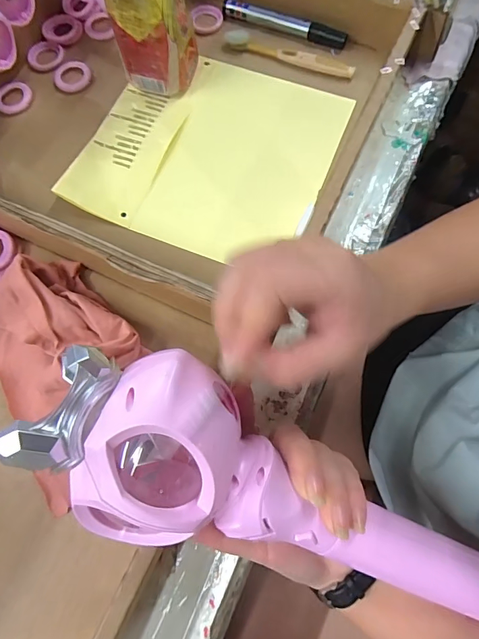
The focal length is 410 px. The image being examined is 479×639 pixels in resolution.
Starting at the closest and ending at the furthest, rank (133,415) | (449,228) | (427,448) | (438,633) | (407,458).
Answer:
(133,415) < (438,633) < (449,228) < (427,448) < (407,458)

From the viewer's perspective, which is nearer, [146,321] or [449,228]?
[449,228]

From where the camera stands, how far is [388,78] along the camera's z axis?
13.69 inches

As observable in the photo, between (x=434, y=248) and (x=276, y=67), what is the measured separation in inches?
10.50

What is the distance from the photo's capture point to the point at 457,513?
1.021ft

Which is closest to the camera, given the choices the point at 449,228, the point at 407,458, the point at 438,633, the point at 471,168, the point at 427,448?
the point at 438,633

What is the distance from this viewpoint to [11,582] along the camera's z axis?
0.933 feet

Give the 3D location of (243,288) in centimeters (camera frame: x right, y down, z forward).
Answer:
(0.2, -1.4, 18.0)

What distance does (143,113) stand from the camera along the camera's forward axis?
39.9 centimetres

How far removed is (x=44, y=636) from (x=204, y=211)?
33.8 cm

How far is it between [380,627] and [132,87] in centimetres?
49.0

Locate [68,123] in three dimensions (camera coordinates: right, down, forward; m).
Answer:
(-0.169, -0.193, 0.401)

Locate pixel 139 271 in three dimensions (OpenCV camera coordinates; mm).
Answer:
(-74, -36, 301)

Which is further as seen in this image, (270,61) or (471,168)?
(471,168)

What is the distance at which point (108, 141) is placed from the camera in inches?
15.34

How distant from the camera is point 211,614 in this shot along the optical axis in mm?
280

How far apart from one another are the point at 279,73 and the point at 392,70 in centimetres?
11.7

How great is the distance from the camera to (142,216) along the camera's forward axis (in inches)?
14.44

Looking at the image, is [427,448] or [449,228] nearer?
[449,228]

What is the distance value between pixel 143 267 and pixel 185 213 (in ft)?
0.290

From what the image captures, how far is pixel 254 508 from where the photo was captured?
20.1 cm

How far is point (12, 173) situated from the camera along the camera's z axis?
1.261ft

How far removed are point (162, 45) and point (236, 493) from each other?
0.364 meters
